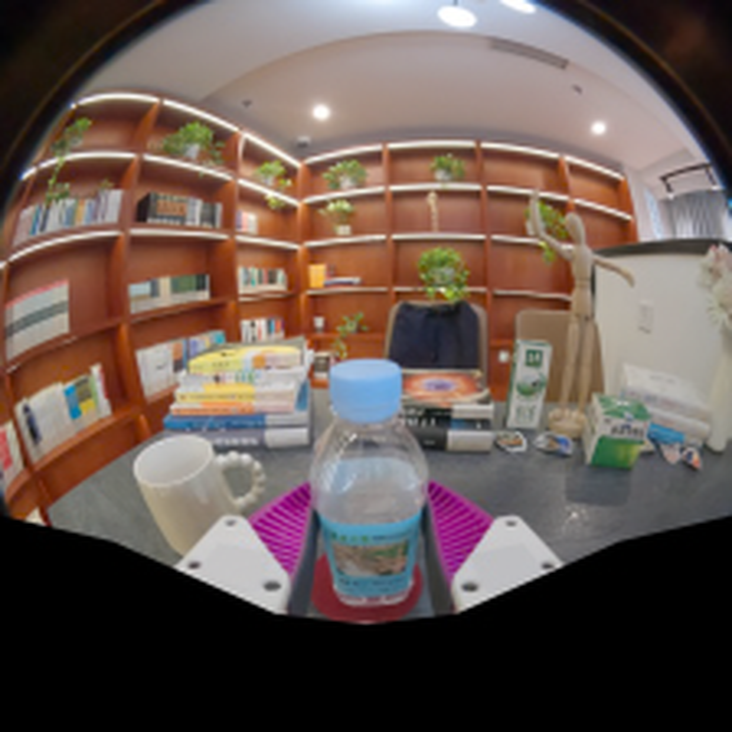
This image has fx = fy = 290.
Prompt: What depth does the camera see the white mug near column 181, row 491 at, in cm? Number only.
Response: 15.6

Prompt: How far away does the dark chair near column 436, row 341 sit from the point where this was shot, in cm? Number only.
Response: 94.7

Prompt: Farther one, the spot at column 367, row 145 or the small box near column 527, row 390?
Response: spot at column 367, row 145

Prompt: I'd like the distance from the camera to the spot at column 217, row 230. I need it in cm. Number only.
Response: 133.2

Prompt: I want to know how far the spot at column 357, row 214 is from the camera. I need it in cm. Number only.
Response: 211.0

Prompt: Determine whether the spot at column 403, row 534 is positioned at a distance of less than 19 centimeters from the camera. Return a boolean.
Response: true

